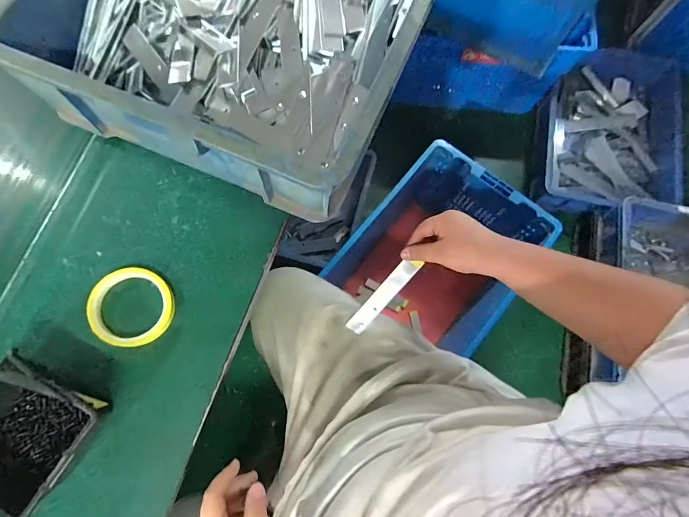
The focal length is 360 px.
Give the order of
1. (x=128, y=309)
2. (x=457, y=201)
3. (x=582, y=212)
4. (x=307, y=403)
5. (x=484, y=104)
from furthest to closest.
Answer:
(x=484, y=104) > (x=582, y=212) > (x=457, y=201) > (x=307, y=403) > (x=128, y=309)

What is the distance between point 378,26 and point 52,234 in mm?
487

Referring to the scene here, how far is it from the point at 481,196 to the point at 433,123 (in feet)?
1.63

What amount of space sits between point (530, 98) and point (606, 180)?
1.280ft

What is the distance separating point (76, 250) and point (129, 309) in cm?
11.3

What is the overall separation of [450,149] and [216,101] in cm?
73.9

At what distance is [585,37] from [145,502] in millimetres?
1556

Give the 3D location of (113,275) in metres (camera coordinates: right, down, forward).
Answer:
(-0.278, 0.022, 0.424)

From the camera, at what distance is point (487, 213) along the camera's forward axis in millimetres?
1062

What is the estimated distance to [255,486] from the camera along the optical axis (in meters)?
0.36

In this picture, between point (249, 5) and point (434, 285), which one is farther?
point (434, 285)

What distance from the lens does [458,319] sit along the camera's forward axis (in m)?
1.13

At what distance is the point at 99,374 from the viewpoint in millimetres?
404

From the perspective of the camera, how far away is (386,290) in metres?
0.53

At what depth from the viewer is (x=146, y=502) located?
14.84 inches

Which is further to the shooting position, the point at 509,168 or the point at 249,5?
the point at 509,168

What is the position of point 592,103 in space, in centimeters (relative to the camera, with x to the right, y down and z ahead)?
(90.4, -56.3, 140.5)

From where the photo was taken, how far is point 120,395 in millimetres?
402

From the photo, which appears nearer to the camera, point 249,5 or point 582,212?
point 249,5

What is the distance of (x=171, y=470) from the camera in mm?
386

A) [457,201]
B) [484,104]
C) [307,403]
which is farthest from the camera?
[484,104]

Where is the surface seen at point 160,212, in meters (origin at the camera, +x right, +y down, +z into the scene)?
(-0.238, -0.059, 0.462)

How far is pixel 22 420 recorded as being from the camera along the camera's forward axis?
0.37 m
